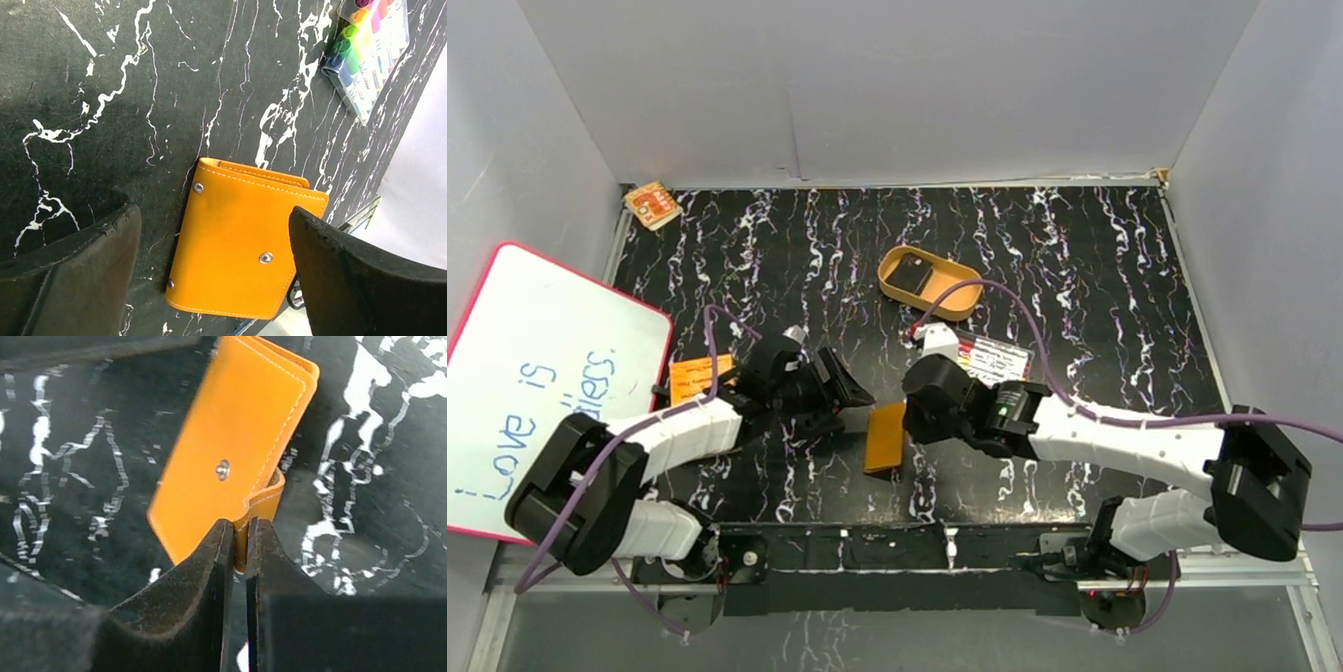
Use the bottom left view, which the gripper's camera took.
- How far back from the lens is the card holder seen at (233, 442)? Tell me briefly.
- Estimated at 192 mm.
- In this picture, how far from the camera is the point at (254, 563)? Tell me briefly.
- Close to 104 mm.
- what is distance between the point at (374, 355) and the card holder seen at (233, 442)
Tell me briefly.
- Looks like 78 mm.
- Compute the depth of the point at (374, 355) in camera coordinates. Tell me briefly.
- Looks like 206 mm.
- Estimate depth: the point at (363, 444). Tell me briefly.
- About 217 mm from the camera.
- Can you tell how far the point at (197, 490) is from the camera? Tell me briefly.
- Estimated at 211 mm.
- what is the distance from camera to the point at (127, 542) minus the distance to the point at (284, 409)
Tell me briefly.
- The gap is 110 mm.
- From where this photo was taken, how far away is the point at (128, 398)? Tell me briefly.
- The point at (128, 398) sits about 257 mm away.
